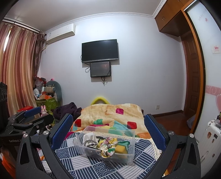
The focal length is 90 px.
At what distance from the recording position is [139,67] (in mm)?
1571

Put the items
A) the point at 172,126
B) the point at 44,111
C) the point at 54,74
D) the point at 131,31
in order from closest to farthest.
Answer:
the point at 44,111 → the point at 172,126 → the point at 131,31 → the point at 54,74

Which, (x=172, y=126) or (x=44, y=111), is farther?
(x=172, y=126)

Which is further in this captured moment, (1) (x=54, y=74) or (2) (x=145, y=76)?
(1) (x=54, y=74)

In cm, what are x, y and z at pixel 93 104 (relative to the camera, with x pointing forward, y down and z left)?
(172.9, 25.3, 28.8)

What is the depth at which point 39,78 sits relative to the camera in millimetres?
1565

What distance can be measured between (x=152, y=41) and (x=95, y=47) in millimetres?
1238

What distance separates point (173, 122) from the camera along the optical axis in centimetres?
134.7

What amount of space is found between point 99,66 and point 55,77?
1099mm

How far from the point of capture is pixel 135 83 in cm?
163.1

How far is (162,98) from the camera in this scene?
5.357 feet

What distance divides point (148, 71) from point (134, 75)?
0.306 m

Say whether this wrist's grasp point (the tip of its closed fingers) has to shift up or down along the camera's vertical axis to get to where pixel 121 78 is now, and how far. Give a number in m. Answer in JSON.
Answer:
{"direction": "up", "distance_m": 0.290}

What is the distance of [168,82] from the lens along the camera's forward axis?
1.560 meters

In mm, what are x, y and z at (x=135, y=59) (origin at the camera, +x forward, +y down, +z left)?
(1554, -643, -541)

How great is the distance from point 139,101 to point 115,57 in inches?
39.35

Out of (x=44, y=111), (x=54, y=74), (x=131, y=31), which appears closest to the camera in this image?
(x=44, y=111)

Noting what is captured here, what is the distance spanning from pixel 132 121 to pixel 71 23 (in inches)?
95.96

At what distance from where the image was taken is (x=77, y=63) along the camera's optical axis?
1658mm

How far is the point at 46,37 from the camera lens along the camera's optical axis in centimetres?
147.3

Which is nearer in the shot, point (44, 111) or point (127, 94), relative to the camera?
point (44, 111)

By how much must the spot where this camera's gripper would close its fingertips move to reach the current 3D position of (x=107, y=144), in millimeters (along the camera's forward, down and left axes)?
(146, 163, 1)

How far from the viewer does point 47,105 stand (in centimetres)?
136.6

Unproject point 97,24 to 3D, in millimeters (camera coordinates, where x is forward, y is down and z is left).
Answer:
(1482, -1523, 240)

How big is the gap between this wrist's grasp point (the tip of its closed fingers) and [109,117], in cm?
68.4

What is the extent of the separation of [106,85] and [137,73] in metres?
0.654

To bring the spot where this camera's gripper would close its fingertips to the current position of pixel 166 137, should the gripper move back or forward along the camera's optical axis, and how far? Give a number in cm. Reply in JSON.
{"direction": "back", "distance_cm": 6.5}
